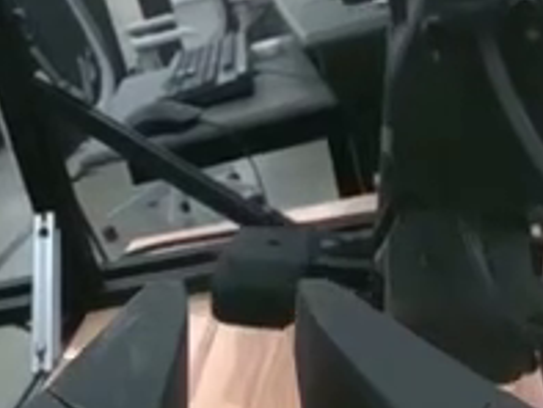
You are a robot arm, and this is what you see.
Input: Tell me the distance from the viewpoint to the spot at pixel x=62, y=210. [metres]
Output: 0.828 metres from the camera.
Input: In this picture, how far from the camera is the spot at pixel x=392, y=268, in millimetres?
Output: Depth: 324 millimetres.
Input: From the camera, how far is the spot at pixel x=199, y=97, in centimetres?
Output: The camera is 124.2 centimetres from the spot at pixel x=199, y=97.
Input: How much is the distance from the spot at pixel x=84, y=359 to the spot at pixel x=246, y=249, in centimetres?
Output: Just about 30.8 centimetres.
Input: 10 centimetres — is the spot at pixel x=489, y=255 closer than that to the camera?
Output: no
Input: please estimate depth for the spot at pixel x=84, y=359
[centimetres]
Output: Maybe 8.2 centimetres.
